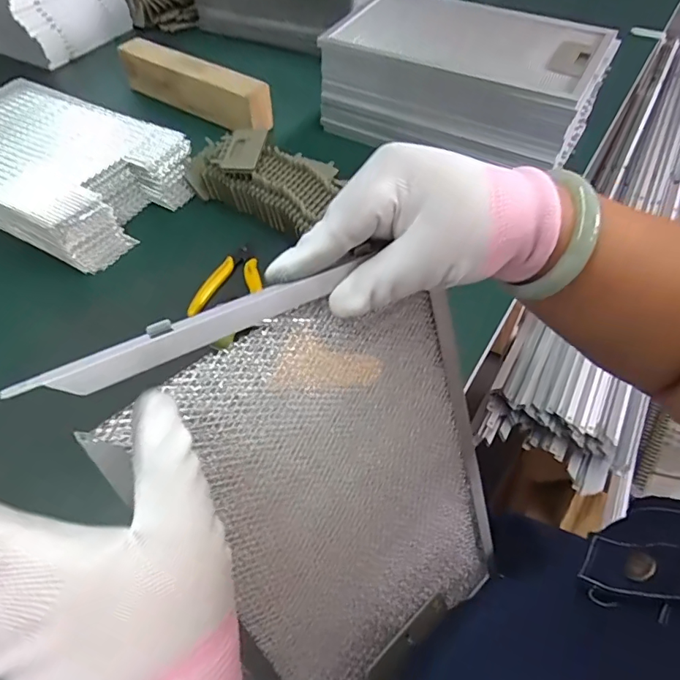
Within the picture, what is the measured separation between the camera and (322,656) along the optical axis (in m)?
0.324

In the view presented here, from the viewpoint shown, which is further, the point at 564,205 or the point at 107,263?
the point at 107,263

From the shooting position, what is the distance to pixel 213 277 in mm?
527

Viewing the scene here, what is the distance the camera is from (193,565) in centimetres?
17.2

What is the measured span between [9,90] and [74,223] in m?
0.354

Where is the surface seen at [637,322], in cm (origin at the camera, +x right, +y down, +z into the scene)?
(17.8, -1.0, 28.9)

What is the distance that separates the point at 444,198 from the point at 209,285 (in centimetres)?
35.3

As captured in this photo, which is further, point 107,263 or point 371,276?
point 107,263

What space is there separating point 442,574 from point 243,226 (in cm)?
44.7

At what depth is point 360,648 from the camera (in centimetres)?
34.9

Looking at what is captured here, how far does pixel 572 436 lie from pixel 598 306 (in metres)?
0.344

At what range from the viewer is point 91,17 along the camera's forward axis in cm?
87.3

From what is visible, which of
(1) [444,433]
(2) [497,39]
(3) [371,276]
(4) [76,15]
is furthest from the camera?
(4) [76,15]

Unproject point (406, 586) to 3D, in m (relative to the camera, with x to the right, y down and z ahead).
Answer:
(0.051, 0.189, 0.369)

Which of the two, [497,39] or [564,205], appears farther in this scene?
[497,39]

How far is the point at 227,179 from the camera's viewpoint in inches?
23.08

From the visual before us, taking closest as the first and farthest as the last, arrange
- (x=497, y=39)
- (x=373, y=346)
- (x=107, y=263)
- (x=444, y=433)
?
(x=373, y=346) → (x=444, y=433) → (x=107, y=263) → (x=497, y=39)

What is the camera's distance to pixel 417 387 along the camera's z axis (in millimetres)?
309

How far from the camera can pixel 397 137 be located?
0.659 metres

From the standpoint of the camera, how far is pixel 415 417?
1.035 ft

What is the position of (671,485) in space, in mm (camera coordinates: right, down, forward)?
(495, 217, 721)

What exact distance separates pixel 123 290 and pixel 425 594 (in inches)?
18.92

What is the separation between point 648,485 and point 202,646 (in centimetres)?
78.0
